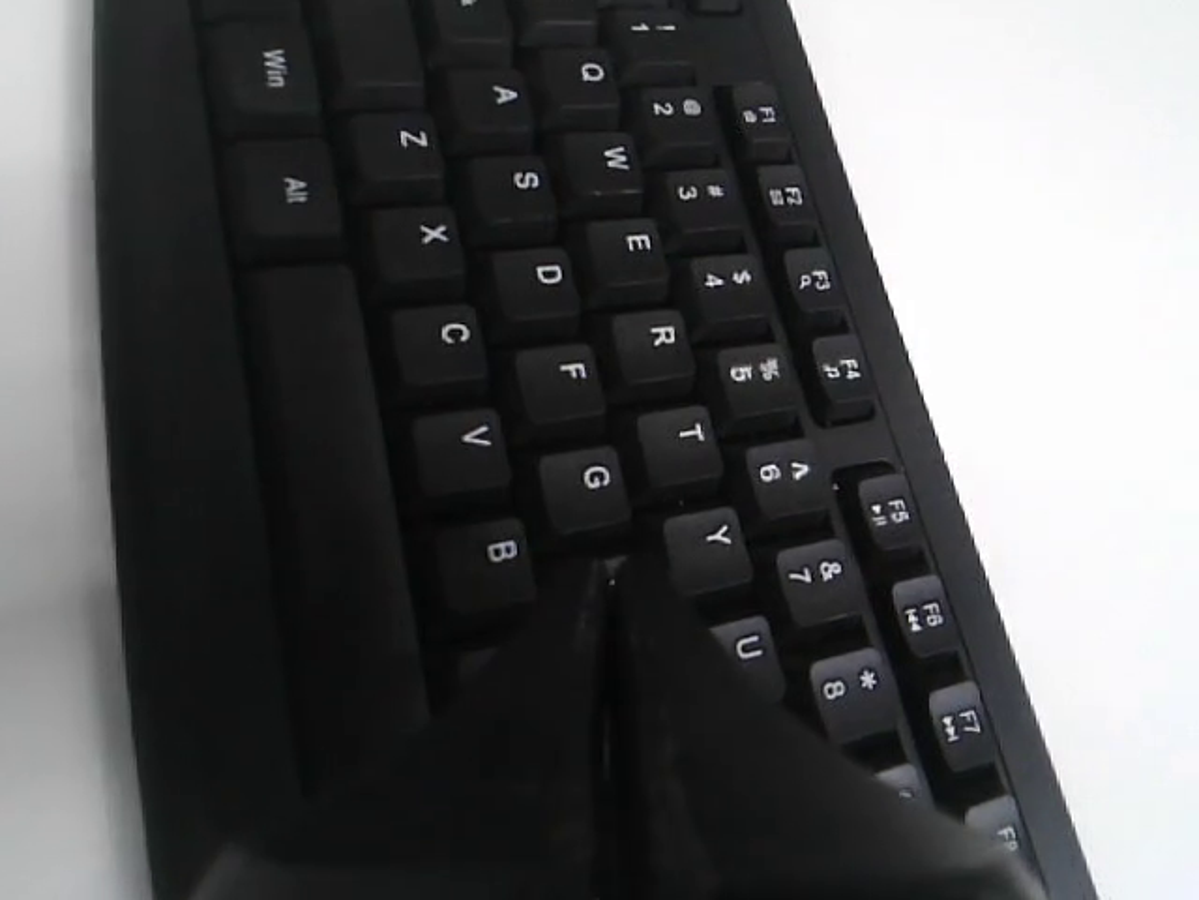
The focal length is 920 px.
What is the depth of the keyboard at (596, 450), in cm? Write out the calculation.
True size ~ 14.8 cm
Endpoints: (111, 450), (937, 450)
Apparent size = 937 - 111 = 826 px
Depth = focal length * true size / apparent size = 920 * 14.8 / 826 = 16.5 cm
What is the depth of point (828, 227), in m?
0.19
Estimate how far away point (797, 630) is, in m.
0.16
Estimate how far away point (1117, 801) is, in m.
0.20
